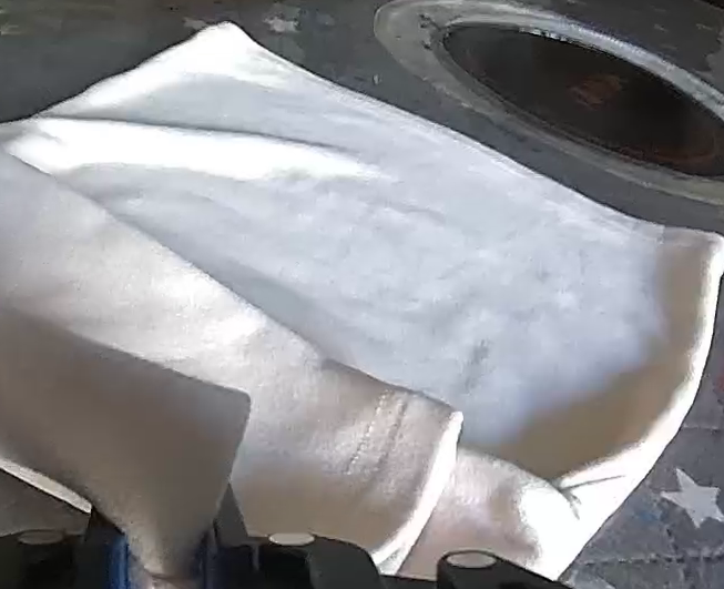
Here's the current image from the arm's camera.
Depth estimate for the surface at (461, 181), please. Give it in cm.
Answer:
36.1
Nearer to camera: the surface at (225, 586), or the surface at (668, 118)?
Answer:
surface at (225, 586)
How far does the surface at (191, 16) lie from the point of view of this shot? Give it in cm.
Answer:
48.1
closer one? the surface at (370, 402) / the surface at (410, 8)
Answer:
surface at (370, 402)
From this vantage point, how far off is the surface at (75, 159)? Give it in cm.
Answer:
29.9
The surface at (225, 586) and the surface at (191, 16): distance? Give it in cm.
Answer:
44.7
